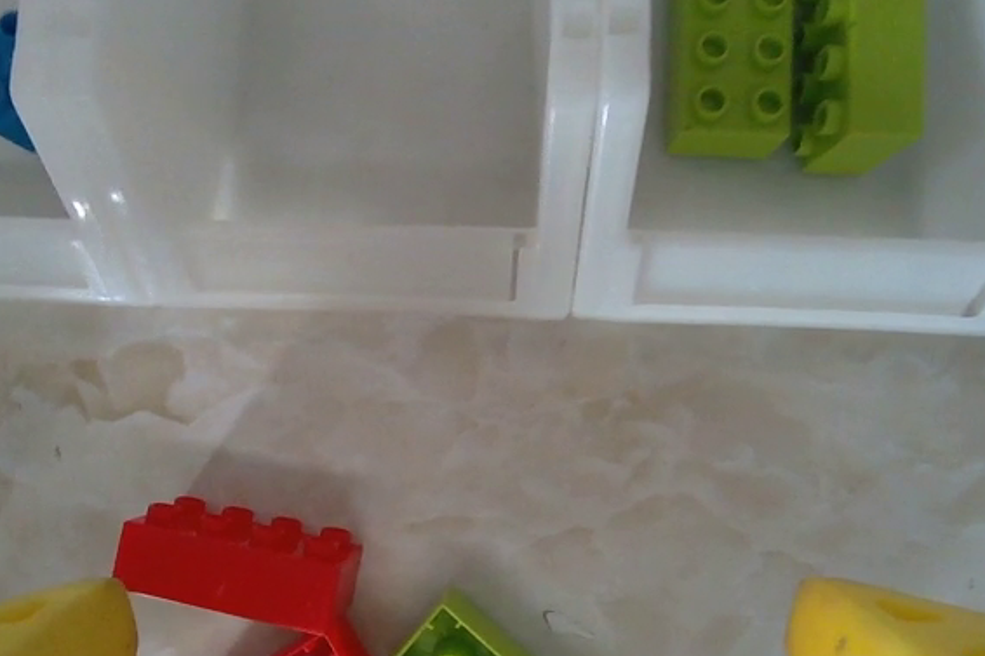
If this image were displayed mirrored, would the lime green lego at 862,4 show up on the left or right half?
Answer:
left
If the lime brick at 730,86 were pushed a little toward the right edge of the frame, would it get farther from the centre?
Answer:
yes
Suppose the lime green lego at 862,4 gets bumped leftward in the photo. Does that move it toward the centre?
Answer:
yes
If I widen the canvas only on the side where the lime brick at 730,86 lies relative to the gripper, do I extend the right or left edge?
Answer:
right
